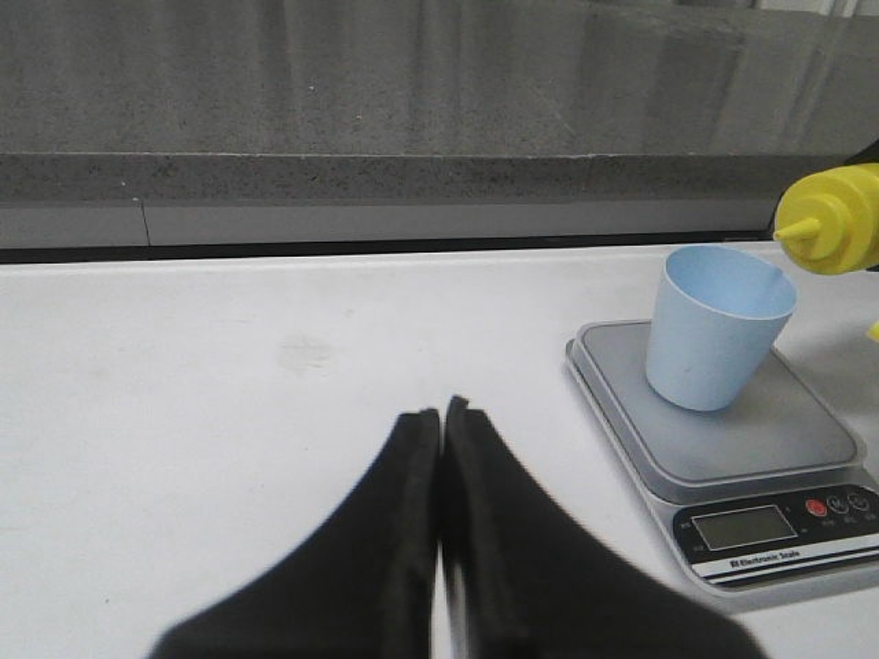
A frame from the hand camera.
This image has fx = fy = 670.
After rotating the image a quarter turn to the left, would the light blue cup near (694, 360) sit below or above the yellow seasoning bottle near (828, 212)? below
In image coordinates where y increases downward, which object has the bigger y value: the light blue cup near (694, 360) or the yellow seasoning bottle near (828, 212)? the light blue cup
To carry the yellow seasoning bottle near (828, 212) over to the light blue cup near (694, 360), should the arm head toward the left side of the frame? yes
Would you be wrong to say the scale near (758, 490) is in neither the centre nor the right of the picture? yes
